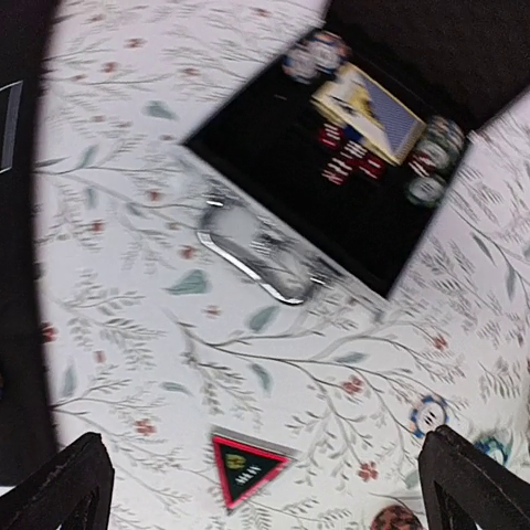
How far should the hand move laterally to line up with the black case near x=454, y=60 (centimeters)? Answer in JSON. Use signs: + is right.
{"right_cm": 17.2}
How far do I shift left or right to line up with the black-red triangular marker (centimeters)? Answer in JSON. Use signs: + is right.
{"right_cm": -1.0}
up or down in the picture so the gripper points at the black-red triangular marker
Answer in JSON.
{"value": "down"}
